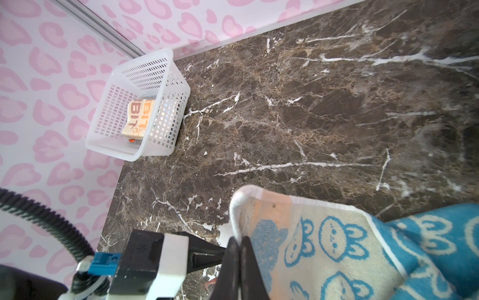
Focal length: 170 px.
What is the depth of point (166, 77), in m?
0.370
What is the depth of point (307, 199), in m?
0.258
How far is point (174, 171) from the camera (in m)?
0.436
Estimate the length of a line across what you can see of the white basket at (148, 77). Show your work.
Actual size ≈ 26.2 cm
Edge pixels: (125, 160), (157, 50)
Size in pixels = √((157 - 125)² + (160 - 50)²) = 115 px
